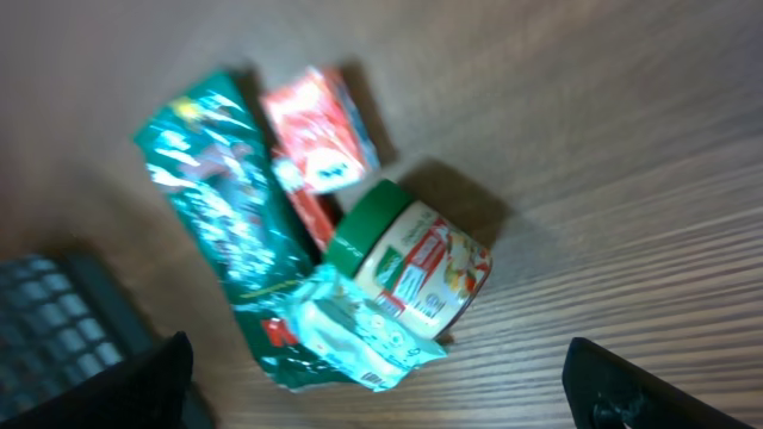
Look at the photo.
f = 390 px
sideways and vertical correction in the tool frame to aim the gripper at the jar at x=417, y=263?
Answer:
It's 21 mm to the right and 42 mm down in the gripper's frame.
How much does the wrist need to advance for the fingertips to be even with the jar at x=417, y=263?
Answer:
About 109 mm, forward only.
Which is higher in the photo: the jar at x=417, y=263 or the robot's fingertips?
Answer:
In the photo, the jar at x=417, y=263 appears higher than the robot's fingertips.
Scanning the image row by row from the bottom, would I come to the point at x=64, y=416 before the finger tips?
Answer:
Yes.
